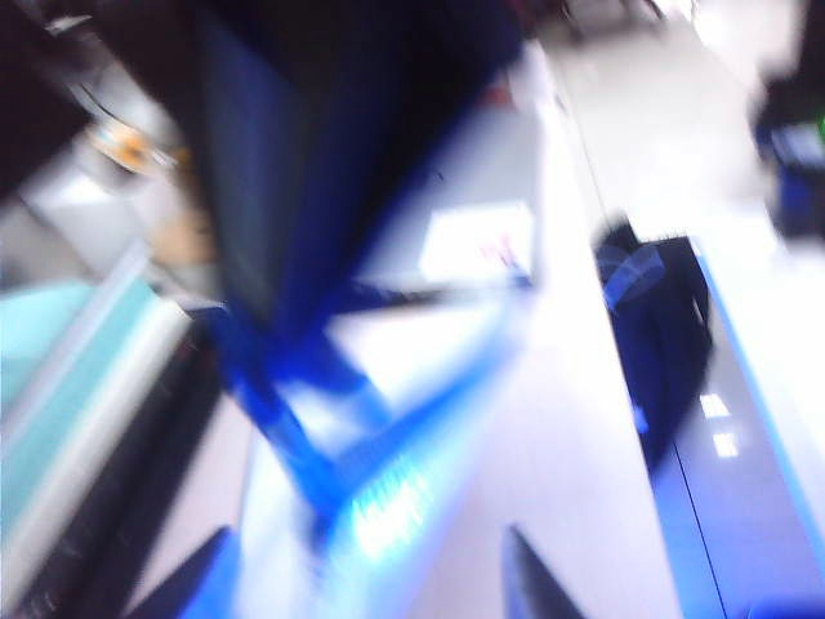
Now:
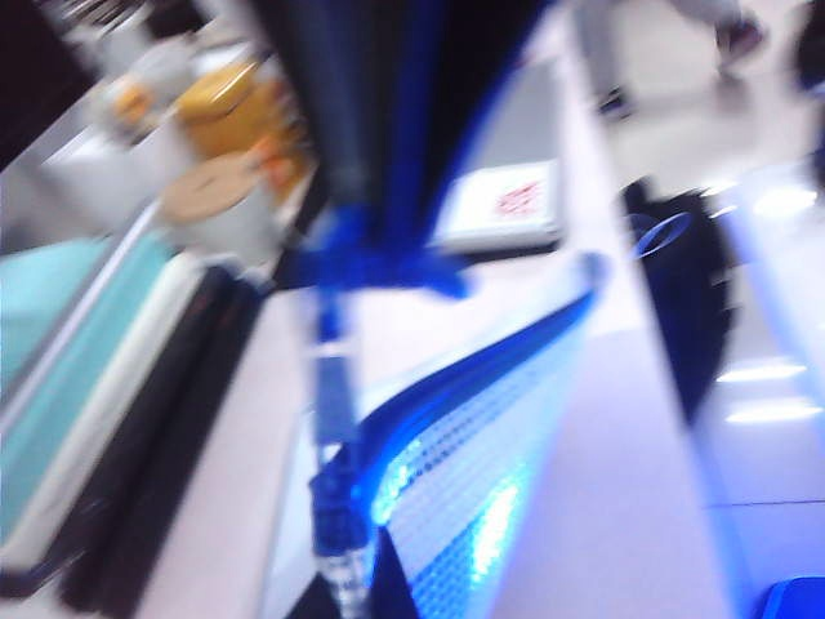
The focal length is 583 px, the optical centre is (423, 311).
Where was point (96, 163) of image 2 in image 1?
[85, 207]
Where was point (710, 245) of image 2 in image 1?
[685, 281]
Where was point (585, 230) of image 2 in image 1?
[560, 274]
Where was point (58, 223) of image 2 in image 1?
[47, 265]
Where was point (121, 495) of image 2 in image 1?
[107, 540]
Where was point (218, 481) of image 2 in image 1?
[203, 524]
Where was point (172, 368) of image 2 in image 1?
[158, 411]
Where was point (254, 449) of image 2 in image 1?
[239, 491]
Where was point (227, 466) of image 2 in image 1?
[212, 509]
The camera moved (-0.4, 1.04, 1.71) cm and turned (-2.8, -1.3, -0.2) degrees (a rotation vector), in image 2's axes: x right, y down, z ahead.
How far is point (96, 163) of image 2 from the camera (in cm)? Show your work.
In image 1: (85, 207)
Lens distortion: small
With the camera's turn undone = (85, 207) rotated by (2.8, 1.3, 0.2) degrees = (100, 178)
Disparity in y = 178 - 163 = 15 px
Pixels from centre = 178 - 311 = -133 px
Depth = (focal length * move down - pixels from centre * move ahead) / disparity = (583 * 1.04 - (-133) * 1.71) / 15 = (606.32 - (-227.43)) / 15 = 833.75 / 15 = 55.6 cm
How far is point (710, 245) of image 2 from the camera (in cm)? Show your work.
In image 1: (685, 281)
Lens distortion: small
With the camera's turn undone = (685, 281) rotated by (2.8, 1.3, 0.2) degrees = (702, 253)
Disparity in x = 702 - 710 = -8 px, too small to triangulate
Depth: about 96.2 cm
